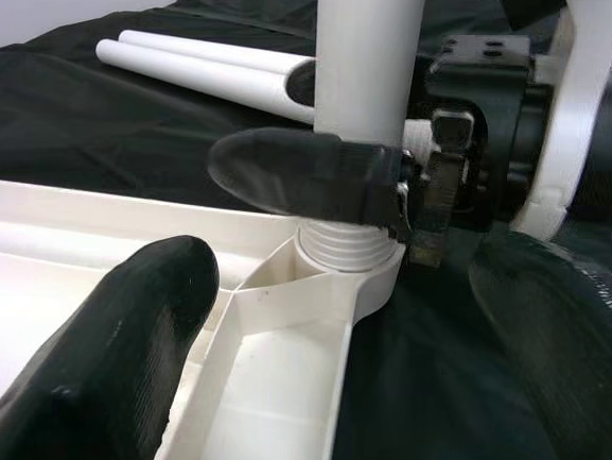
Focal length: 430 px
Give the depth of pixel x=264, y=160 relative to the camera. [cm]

approximately 13.2 cm

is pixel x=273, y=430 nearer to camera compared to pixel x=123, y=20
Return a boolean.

true

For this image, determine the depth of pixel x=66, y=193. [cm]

approximately 22.0 cm

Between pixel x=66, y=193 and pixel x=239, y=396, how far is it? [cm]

approximately 13.9 cm

